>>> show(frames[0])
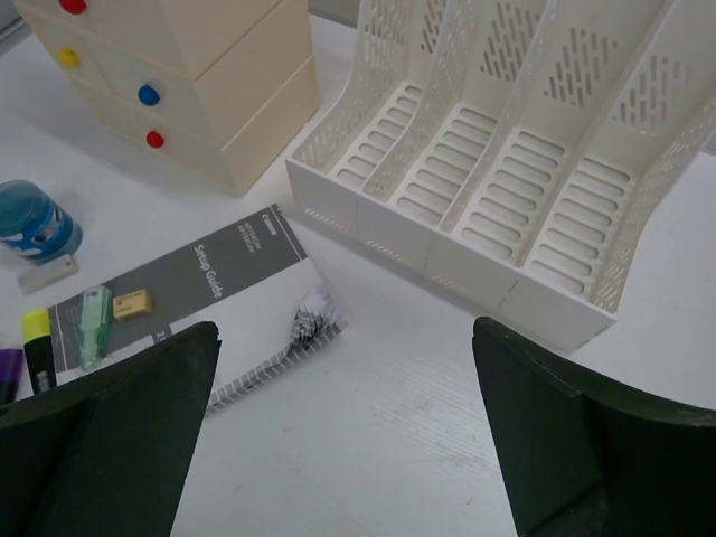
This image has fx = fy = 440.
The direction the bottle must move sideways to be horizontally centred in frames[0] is right.
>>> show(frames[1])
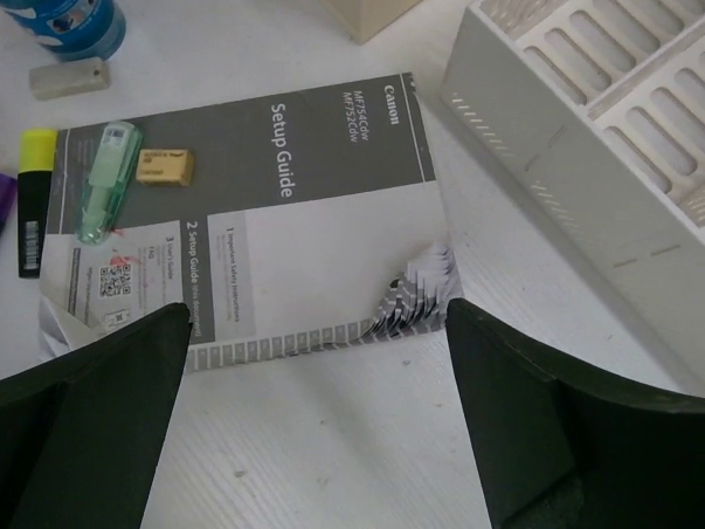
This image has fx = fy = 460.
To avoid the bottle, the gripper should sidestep right.
